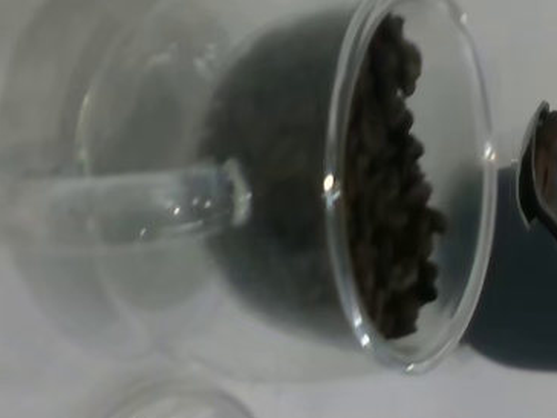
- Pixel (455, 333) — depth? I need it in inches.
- 9in
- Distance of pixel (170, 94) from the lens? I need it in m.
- 0.26m
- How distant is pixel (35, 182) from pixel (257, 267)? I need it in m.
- 0.06m
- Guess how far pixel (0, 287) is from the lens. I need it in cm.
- 21cm
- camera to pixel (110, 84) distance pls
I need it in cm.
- 24cm
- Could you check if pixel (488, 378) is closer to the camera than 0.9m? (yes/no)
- yes
